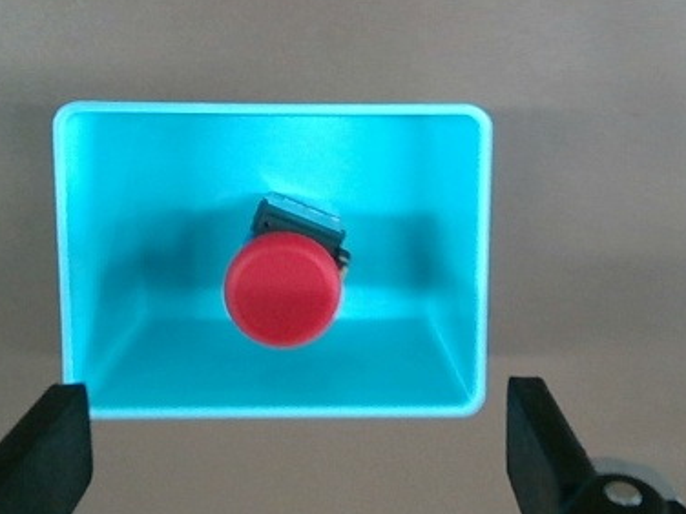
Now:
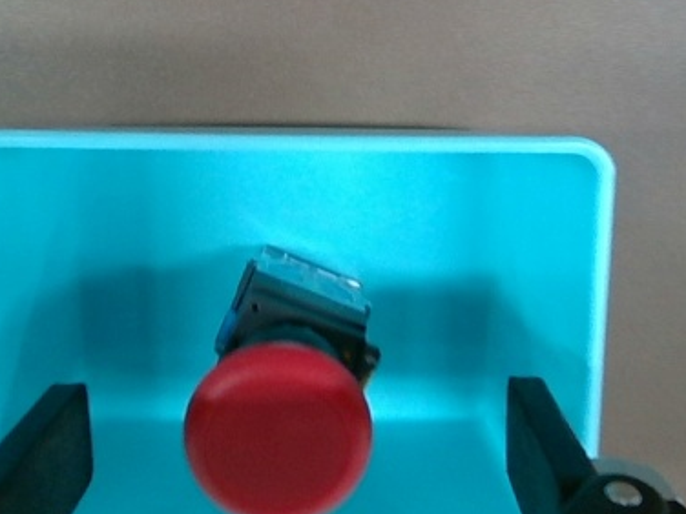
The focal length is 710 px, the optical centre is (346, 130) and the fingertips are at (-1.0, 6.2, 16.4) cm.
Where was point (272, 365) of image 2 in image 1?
[279, 245]
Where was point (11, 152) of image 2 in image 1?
[110, 117]
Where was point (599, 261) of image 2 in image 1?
[482, 191]
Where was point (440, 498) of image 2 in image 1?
[393, 360]
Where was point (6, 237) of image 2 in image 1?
[102, 179]
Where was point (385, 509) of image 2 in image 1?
[356, 366]
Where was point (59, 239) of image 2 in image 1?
[129, 188]
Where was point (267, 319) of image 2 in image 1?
[274, 228]
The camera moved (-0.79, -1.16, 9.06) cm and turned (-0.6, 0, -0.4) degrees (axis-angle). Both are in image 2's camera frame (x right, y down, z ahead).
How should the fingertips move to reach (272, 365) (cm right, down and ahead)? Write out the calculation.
Match in image 1: (279, 245)
Lens distortion: small
With the camera's turn undone = (279, 245) rotated by (0.6, 0, 0.4) degrees = (278, 237)
Disparity in y = 237 - 365 = -128 px
Pixels from centre = 237 - 130 = 107 px
Depth = (focal length * move down - pixels from centre * move ahead) / disparity = (710 * (-1.16) - 107 * 9.06) / (-128) = (-823.6 - 969.42) / (-128) = -1793.02 / (-128) = 14.0 cm
Right of the camera = (x - centre x) * depth / focal length = (272 - 346) * 14.0 / 710 = -1.5 cm
Down from the camera = (y - centre y) * depth / focal length = (365 - 130) * 14.0 / 710 = 4.6 cm
From the fingertips = (right, down, depth) - fingertips = (-1.5, 4.6, 14.0) - (-1.0, 6.2, 16.4) = (-0.5, -1.6, -2.4) cm
Between the fingers? maybe
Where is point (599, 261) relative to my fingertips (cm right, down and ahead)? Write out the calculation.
Match in image 1: (482, 191)
Lens distortion: small
With the camera's turn undone = (482, 191) rotated by (0.6, 0, 0.4) degrees = (481, 184)
Disparity in x = 481 - 599 = -118 px
Pixels from centre = 481 - 346 = 135 px
Depth = (focal length * move right - pixels from centre * move ahead) / disparity = (710 * (-0.79) - 135 * 9.06) / (-118) = (-560.9 - 1223.1) / (-118) = -1784 / (-118) = 15.1 cm
Right of the camera = (x - centre x) * depth / focal length = (599 - 346) * 15.1 / 710 = 5.4 cm
Down from the camera = (y - centre y) * depth / focal length = (261 - 130) * 15.1 / 710 = 2.8 cm
From the fingertips = (right, down, depth) - fingertips = (5.4, 2.8, 15.1) - (-1.0, 6.2, 16.4) = (6.4, -3.4, -1.3) cm
Between the fingers? no
